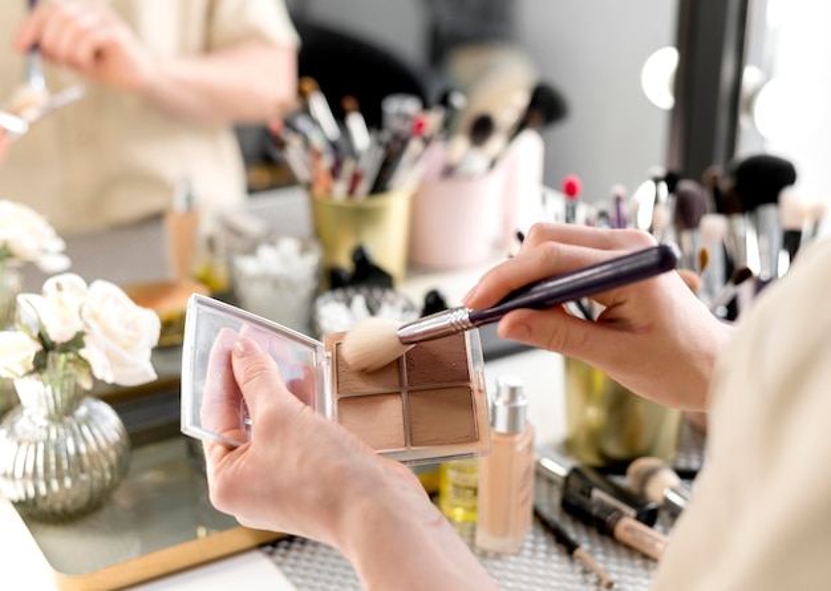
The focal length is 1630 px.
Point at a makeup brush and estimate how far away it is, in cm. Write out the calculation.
Location: (535, 295)
Edge pixels: (344, 353), (676, 255)
Apparent size = √((676 − 344)² + (353 − 255)²) = 346 px
Actual size ≈ 16.3 cm
Distance from the camera = focal length × actual size ÷ apparent size = 1630 × 16.3 ÷ 346 = 76.8 cm
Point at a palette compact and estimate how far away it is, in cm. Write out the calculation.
Location: (339, 391)
Edge pixels: (182, 361), (487, 412)
Apparent size = √((487 − 182)² + (412 − 361)²) = 309 px
Actual size ≈ 15.7 cm
Distance from the camera = focal length × actual size ÷ apparent size = 1630 × 15.7 ÷ 309 = 82.8 cm
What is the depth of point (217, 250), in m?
1.151
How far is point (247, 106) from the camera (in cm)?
115.6
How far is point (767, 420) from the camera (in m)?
0.561
